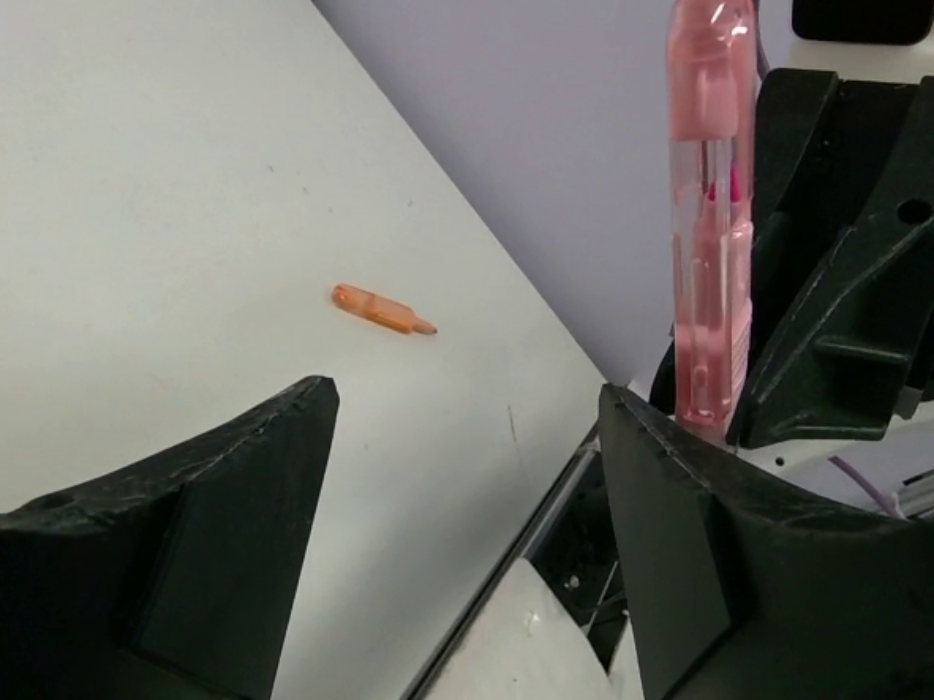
Input: Must the end effector translate rightward to align with the pink marker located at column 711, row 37? Write 1 for yes and 0 for no.
Output: 1
Input: How far ahead of the fingertips is the pink marker, measured along the gripper's pointing direction, in millimetres? Roughly is fine.
Output: 10 millimeters.
